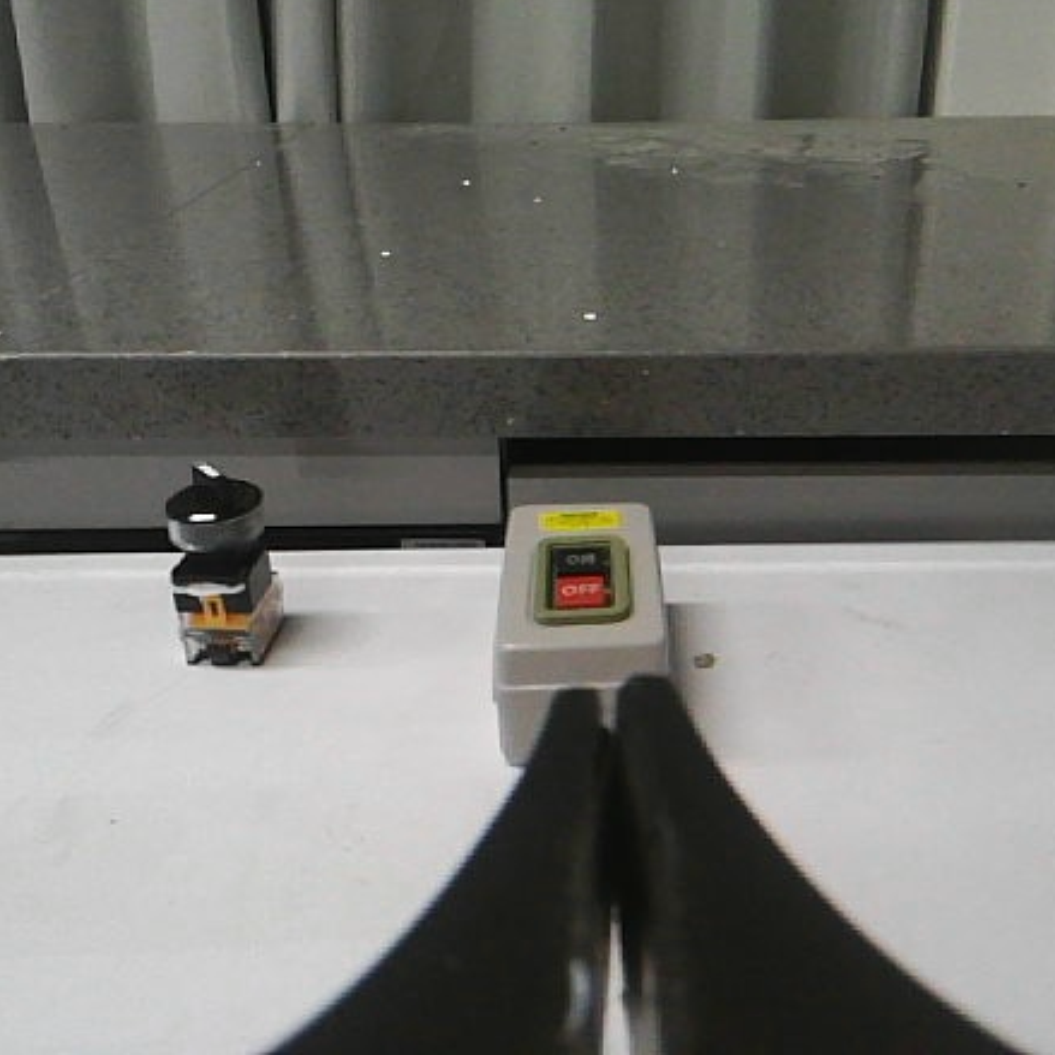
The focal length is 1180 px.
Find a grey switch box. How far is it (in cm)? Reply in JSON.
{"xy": [580, 597], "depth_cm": 41.4}
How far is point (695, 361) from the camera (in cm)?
51.4
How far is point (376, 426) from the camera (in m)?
0.52
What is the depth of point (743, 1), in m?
1.06
